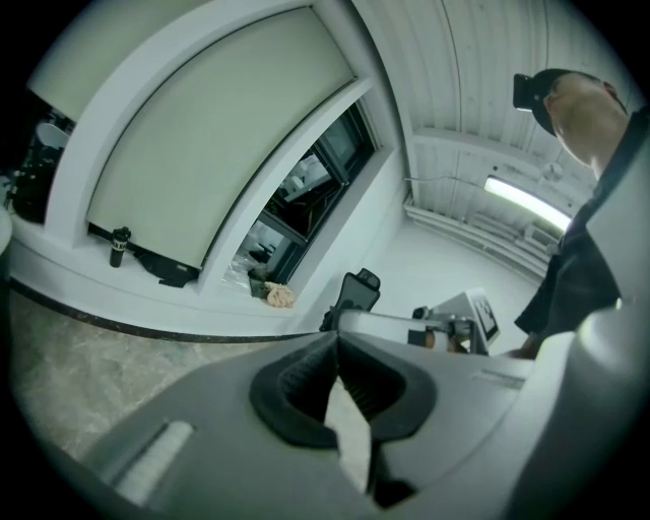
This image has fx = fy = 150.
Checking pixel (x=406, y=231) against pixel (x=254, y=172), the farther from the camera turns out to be pixel (x=406, y=231).
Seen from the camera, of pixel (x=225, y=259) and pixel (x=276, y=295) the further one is pixel (x=276, y=295).
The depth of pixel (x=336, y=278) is 174 cm.
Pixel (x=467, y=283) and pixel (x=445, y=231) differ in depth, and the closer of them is pixel (x=467, y=283).
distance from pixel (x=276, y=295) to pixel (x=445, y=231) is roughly 260 cm
